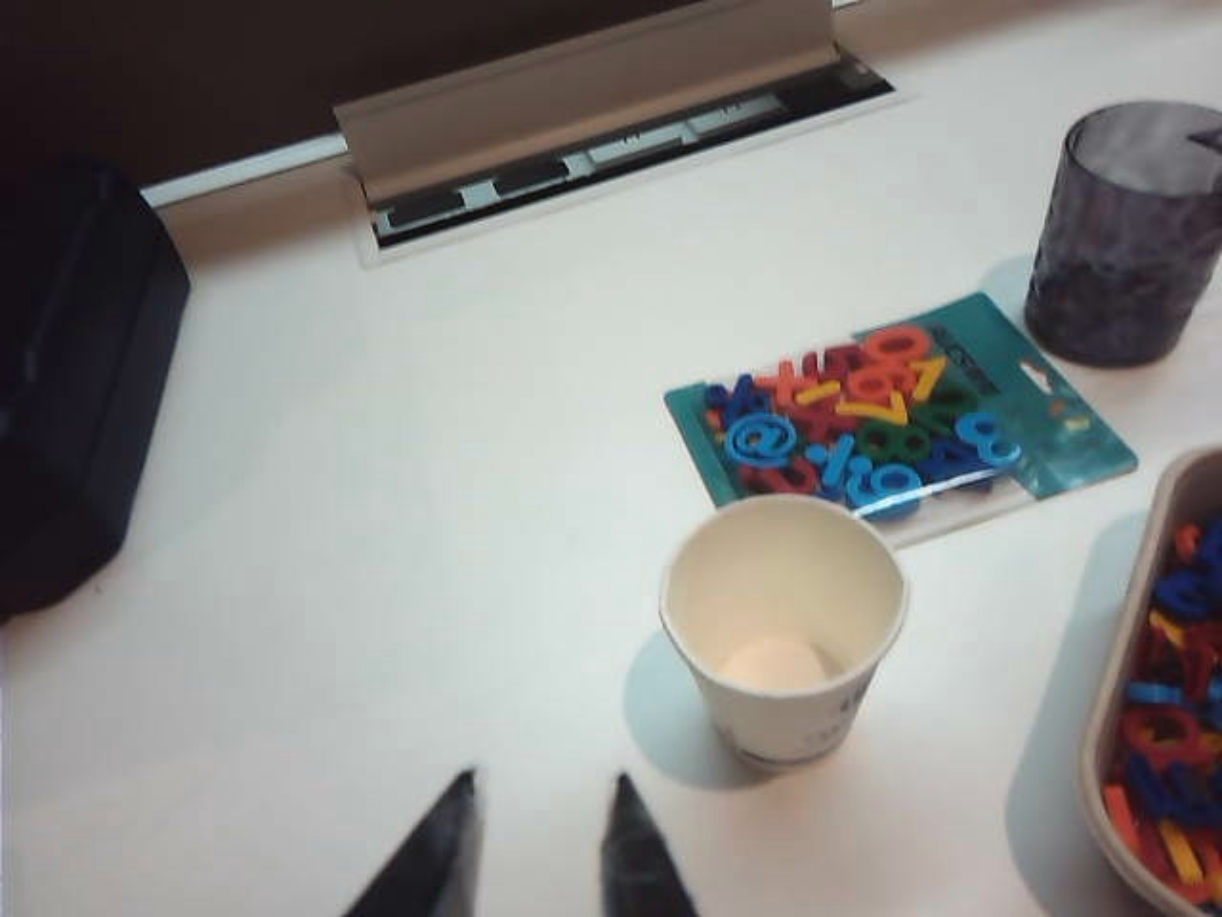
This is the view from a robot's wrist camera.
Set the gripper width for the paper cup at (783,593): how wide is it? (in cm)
7.0 cm

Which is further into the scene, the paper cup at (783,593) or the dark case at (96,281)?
The dark case

